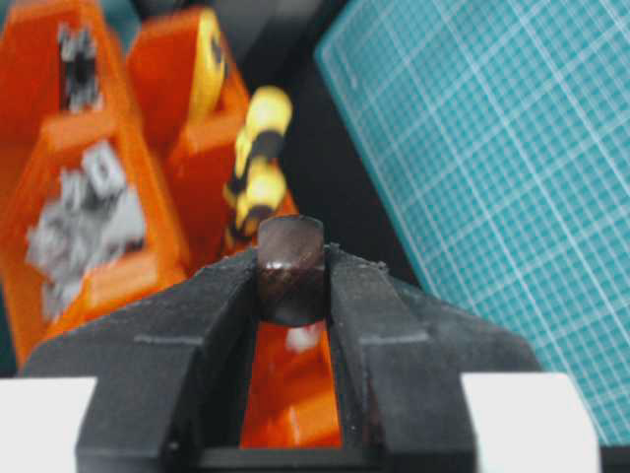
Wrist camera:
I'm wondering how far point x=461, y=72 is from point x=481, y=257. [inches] That's roughly 5.8 in.
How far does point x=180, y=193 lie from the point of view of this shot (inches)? Somewhere near 18.7 in.
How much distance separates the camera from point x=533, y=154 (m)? Roughly 0.453 m from the viewpoint.
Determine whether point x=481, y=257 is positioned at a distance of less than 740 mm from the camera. yes
